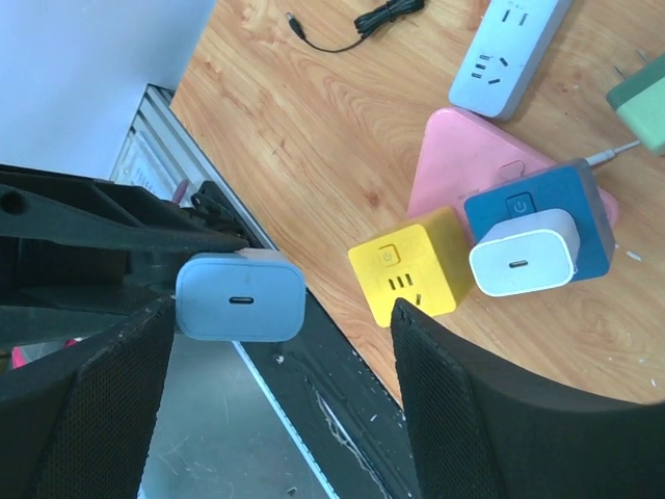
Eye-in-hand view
To carry the plug at pixel column 241, row 297 over to the white charger at pixel column 524, row 253, should the arm head toward the left side of the frame? Answer: No.
Which arrow key, right or left, moves a cursor on this image from the yellow cube at pixel column 409, row 265 toward the blue socket cube at pixel column 568, row 193? Answer: Right.
To move the white charger at pixel column 524, row 253 closer to the middle of the picture, which way would it have to go, right or left? Answer: Left.
Which statement about distance from the camera is true: the white charger at pixel column 524, row 253 is nearer or the pink socket at pixel column 460, row 160 is nearer? Answer: The white charger is nearer.
Reading this photo left to right like a line of text, which comes first, the yellow cube at pixel column 409, row 265 or the plug at pixel column 241, row 297? Answer: The plug.
In a top-to-bottom list of what's in the photo, would the pink socket at pixel column 460, row 160 be placed after the plug at pixel column 241, row 297? Answer: No.
